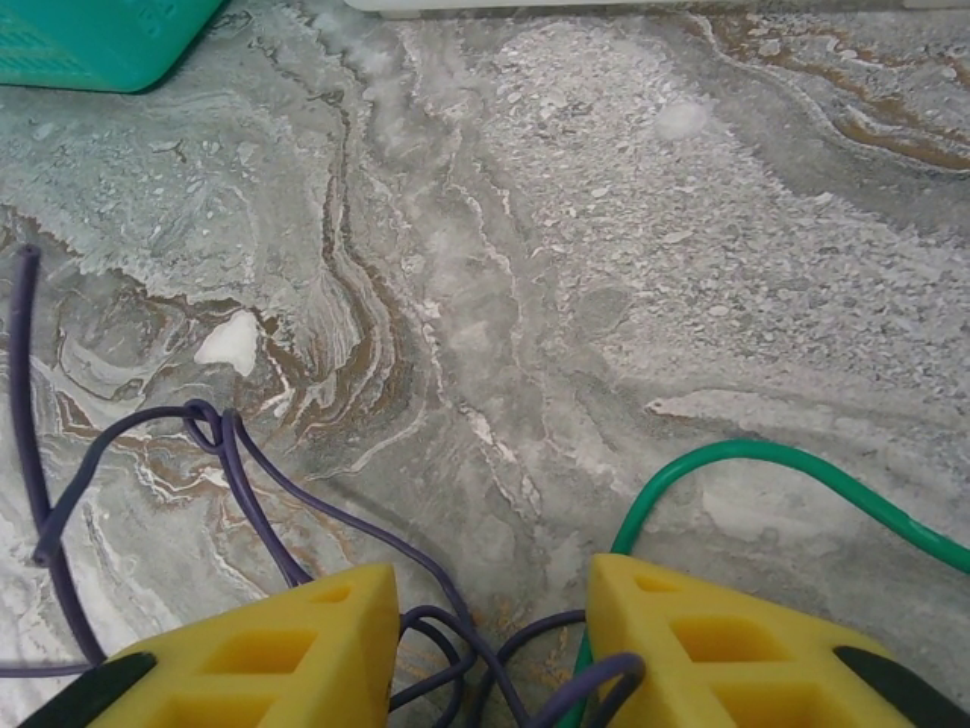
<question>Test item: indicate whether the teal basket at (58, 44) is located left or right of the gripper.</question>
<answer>left</answer>
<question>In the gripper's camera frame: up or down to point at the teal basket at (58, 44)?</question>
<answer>up</answer>
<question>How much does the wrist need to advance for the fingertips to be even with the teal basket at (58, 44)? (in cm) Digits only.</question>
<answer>17</answer>
